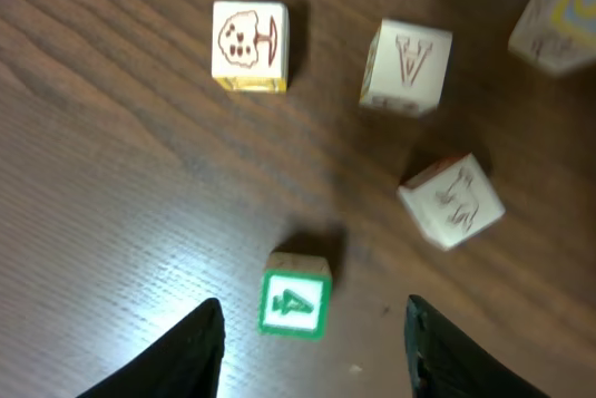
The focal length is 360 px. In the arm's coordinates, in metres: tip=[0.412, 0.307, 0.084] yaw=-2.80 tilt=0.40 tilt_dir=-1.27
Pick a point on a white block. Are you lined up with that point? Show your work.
White block: pixel (569, 29)
Going straight down, the gripper lands at: (305, 273)
Offset right in the picture ≈ 0.108 m
Offset up in the picture ≈ 0.103 m
Picture right, in the arm's axes = (cos(yaw), sin(yaw)) = (cos(-2.80), sin(-2.80)) = (-0.942, -0.335)
Picture up, in the arm's axes = (-sin(yaw), cos(yaw)) = (0.335, -0.942)
Move = offset right · picture right + offset up · picture up = 0.108 · (-0.942, -0.335) + 0.103 · (0.335, -0.942) = (-0.067, -0.133) m
Goal = tip + move = (0.412, 0.307) + (-0.067, -0.133) = (0.345, 0.174) m
Length of the move = √((-0.067)² + (-0.133)²) = 0.149 m
Lined up (within 0.02 m)? 0.149 ≥ 0.02, so no
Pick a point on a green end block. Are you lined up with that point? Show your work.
Green end block: pixel (294, 291)
Going straight down, the gripper lands at: (305, 273)
Offset right in the picture ≈ -0.005 m
Offset up in the picture ≈ -0.007 m
Picture right, in the arm's axes = (cos(yaw), sin(yaw)) = (cos(-2.80), sin(-2.80)) = (-0.942, -0.335)
Picture up, in the arm's axes = (-sin(yaw), cos(yaw)) = (0.335, -0.942)
Move = offset right · picture right + offset up · picture up = -0.005 · (-0.942, -0.335) + (-0.007) · (0.335, -0.942) = (0.002, 0.008) m
Goal = tip + move = (0.412, 0.307) + (0.002, 0.008) = (0.414, 0.315) m
Length of the move = √(0.002² + 0.008²) = 0.008 m
Lined up (within 0.02 m)? 0.008 < 0.02, so yes
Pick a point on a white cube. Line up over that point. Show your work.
White cube: pixel (250, 23)
Going straight down, the gripper lands at: (305, 273)
Offset right in the picture ≈ -0.023 m
Offset up in the picture ≈ 0.104 m
Picture right, in the arm's axes = (cos(yaw), sin(yaw)) = (cos(-2.80), sin(-2.80)) = (-0.942, -0.335)
Picture up, in the arm's axes = (-sin(yaw), cos(yaw)) = (0.335, -0.942)
Move = offset right · picture right + offset up · picture up = -0.023 · (-0.942, -0.335) + 0.104 · (0.335, -0.942) = (0.057, -0.090) m
Goal = tip + move = (0.412, 0.307) + (0.057, -0.090) = (0.469, 0.217) m
Length of the move = √(0.057² + (-0.090)²) = 0.107 m
Lined up already (within 0.02 m)? 0.107 ≥ 0.02, so no
